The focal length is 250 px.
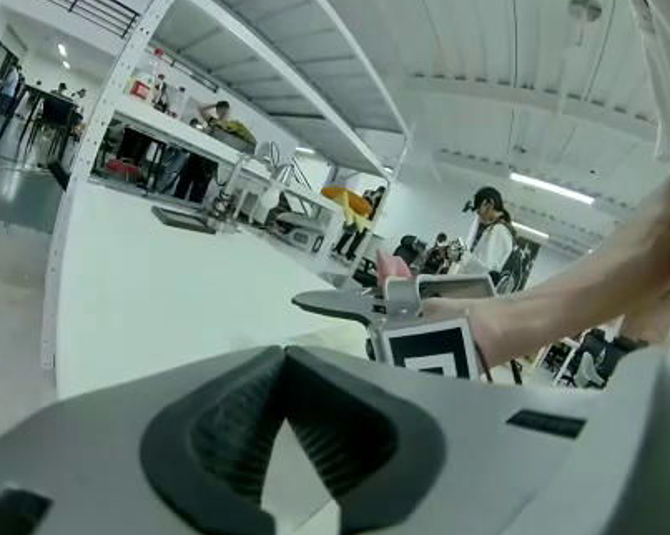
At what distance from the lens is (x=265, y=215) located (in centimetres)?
401.5

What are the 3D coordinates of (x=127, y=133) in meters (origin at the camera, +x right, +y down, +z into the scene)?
(-2.626, -1.650, 2.191)

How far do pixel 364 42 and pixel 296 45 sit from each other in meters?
1.210

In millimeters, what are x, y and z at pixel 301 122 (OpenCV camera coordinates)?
(-173, -862, 1317)

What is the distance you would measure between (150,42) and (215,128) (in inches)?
22.73

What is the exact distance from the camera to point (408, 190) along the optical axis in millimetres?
4986

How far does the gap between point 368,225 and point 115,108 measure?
173.2cm

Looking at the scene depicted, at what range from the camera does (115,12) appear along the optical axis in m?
2.215

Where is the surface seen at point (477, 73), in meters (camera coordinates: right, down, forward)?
(1.545, -1.824, 1.963)

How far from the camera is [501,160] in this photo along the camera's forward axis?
3537 millimetres

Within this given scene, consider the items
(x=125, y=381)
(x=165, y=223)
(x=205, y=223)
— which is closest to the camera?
(x=125, y=381)

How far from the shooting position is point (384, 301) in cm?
23.7

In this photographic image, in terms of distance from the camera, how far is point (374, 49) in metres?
1.933

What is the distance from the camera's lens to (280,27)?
37.98 inches

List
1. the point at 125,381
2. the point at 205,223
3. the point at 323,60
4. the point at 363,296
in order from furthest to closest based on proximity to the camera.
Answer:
the point at 323,60, the point at 205,223, the point at 363,296, the point at 125,381

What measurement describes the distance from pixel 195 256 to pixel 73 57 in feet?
22.298

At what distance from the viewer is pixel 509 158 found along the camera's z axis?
337.9 centimetres

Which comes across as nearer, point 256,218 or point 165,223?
point 165,223

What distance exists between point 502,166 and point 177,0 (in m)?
4.763

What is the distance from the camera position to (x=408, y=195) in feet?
16.371

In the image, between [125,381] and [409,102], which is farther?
[409,102]

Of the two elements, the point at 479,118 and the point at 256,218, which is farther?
the point at 256,218

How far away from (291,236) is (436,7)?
2.214m
